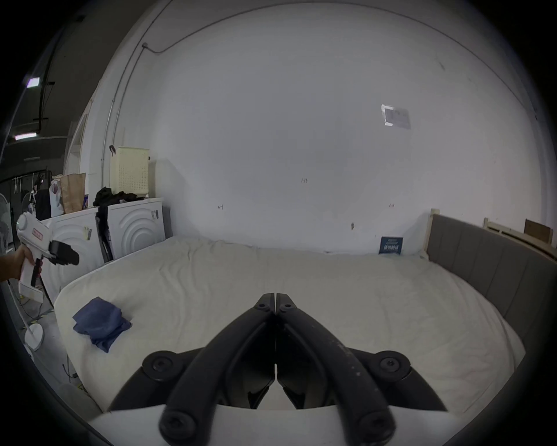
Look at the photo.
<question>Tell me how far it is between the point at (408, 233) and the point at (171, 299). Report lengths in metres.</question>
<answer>approximately 1.410 m</answer>
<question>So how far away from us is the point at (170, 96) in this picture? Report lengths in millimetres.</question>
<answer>approximately 1176 mm</answer>
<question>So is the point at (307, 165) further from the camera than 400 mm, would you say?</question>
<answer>yes</answer>
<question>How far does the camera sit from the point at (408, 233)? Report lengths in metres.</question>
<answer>approximately 0.935 m</answer>
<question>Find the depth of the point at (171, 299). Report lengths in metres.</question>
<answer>approximately 0.485 m</answer>
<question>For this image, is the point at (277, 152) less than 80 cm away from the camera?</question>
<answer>no</answer>
